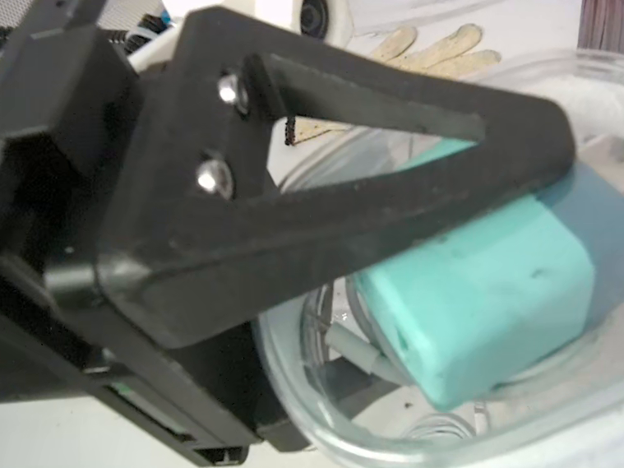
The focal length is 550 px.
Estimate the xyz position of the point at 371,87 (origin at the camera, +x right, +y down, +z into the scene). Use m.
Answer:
(0.012, -0.026, 0.109)

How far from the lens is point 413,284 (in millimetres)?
95

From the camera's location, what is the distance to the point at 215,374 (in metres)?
0.11

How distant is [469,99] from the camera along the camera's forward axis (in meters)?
0.10

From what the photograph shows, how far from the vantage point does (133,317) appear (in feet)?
0.29

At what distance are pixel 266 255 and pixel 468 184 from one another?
0.04m

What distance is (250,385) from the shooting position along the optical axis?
12.6 cm

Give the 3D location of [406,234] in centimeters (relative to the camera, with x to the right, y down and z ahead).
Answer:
(1.6, 0.0, 9.3)

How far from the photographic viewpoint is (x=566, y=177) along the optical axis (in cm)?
9.8

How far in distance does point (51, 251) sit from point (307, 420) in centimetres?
5.2

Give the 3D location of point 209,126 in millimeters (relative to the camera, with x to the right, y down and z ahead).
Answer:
(-18, -18, 101)

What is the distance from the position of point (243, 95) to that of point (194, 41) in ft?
0.04

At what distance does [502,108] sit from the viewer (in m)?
0.10

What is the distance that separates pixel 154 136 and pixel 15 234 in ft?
0.09

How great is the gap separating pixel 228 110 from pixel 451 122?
4.2 centimetres

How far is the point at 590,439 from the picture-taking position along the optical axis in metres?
0.08

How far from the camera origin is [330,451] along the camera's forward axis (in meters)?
0.10
